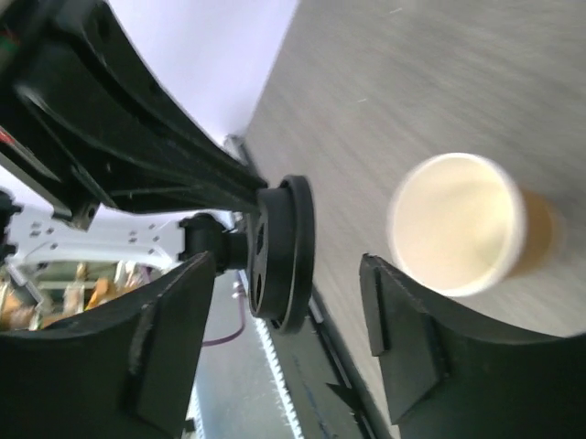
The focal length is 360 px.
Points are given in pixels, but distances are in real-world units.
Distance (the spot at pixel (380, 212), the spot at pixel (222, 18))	0.475 m
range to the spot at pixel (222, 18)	0.629 m
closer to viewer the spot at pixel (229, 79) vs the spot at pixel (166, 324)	the spot at pixel (166, 324)
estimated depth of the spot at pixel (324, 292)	0.460 m
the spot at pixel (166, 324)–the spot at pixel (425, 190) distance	0.209 m
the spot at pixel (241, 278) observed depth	0.666 m
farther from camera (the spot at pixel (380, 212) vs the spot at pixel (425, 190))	the spot at pixel (380, 212)
